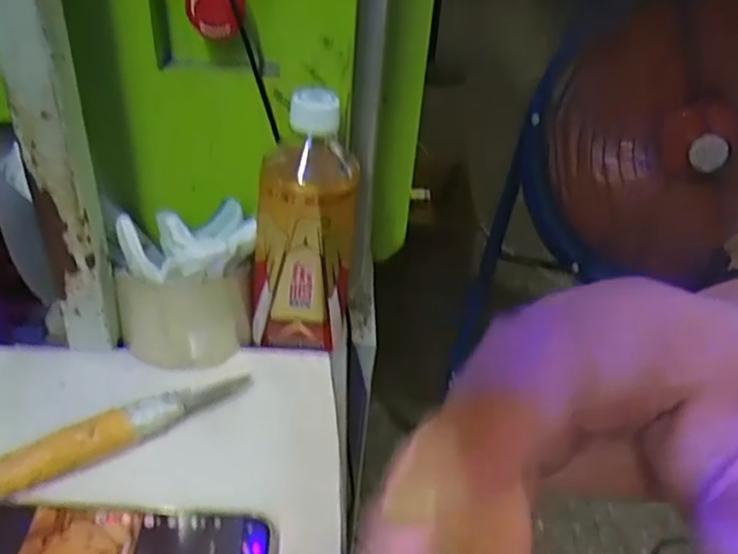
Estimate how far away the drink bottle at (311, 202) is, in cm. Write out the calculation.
Edge pixels: (316, 87), (296, 349)
Real size ~ 17.7 cm
Size in the image = sqrt((316 - 296)**2 + (349 - 87)**2) = 263 px
Focal length ~ 660 px
Distance from the camera = focal length * real size / size in the image = 660 * 17.7 / 263 = 44.4 cm
